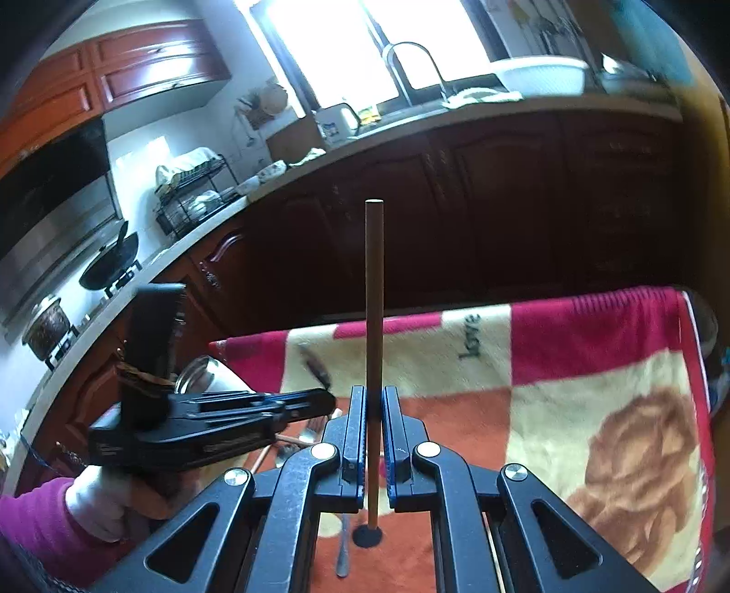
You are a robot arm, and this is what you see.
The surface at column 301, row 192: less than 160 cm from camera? Yes
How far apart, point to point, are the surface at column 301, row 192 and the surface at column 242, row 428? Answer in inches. 41.0 in
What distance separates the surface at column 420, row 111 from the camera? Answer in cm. 104.9 cm
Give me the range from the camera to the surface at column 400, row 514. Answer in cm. 23.1 cm
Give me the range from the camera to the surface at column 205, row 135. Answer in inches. 52.8 in
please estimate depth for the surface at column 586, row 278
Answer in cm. 79.7 cm
